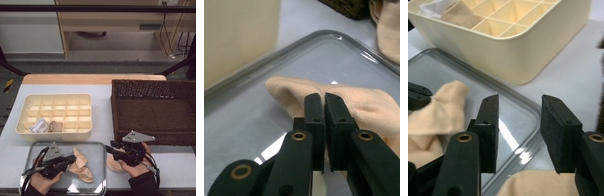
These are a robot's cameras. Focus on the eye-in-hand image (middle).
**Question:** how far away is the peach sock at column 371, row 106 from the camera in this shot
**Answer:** ~3.7 in

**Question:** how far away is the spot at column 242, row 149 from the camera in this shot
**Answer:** ~5.0 in

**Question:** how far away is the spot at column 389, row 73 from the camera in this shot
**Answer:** ~7.2 in

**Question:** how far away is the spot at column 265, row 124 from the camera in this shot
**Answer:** ~5.5 in

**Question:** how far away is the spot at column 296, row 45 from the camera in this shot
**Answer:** ~7.5 in

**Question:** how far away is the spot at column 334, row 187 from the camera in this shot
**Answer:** ~4.6 in

